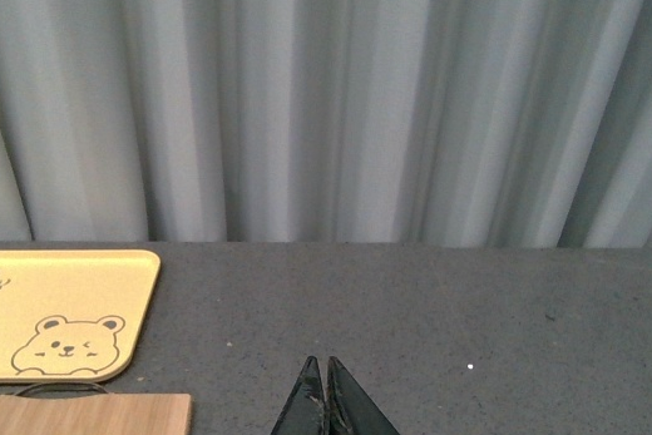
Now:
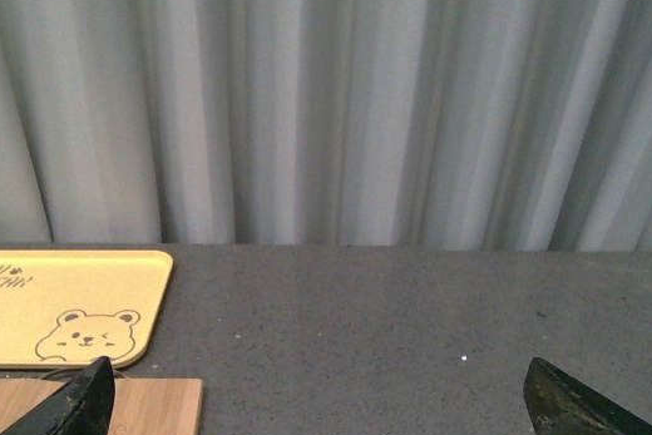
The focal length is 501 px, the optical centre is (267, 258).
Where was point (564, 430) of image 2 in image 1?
on the gripper
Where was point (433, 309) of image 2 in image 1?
[436, 312]
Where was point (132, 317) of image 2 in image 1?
[116, 324]
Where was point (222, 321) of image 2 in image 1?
[212, 327]
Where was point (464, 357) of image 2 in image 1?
[470, 366]
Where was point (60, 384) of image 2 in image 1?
[37, 401]
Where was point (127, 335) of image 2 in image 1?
[110, 344]
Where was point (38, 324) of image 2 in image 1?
[15, 332]
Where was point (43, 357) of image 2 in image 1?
[19, 370]
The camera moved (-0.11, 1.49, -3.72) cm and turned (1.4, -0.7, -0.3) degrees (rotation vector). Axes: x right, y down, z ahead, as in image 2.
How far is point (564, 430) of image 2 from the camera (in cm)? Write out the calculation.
Match in image 1: it moves with the camera, so can't triangulate
Estimated depth ≈ 8.8 cm
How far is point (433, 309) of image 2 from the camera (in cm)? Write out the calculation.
Match in image 1: (436, 312)
Lens distortion: small
Without the rotation = (436, 312) rotated by (-1.4, 0.7, 0.3) degrees = (443, 326)
Parallax in y = 326 - 309 = 17 px
Pixels from centre = 326 - 258 = 68 px
Depth = (focal length * move down - pixels from centre * move ahead) / parallax = (501 * 1.49 - 68 * (-3.72)) / 17 = (746.49 - (-252.96)) / 17 = 999.45 / 17 = 58.8 cm
